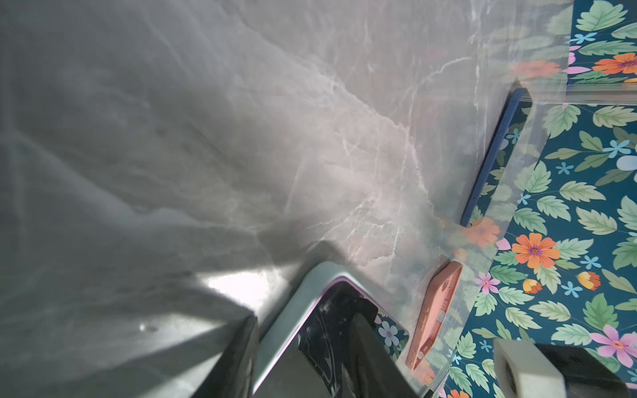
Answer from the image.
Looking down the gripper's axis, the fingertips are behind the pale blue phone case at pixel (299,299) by 1.0 cm.
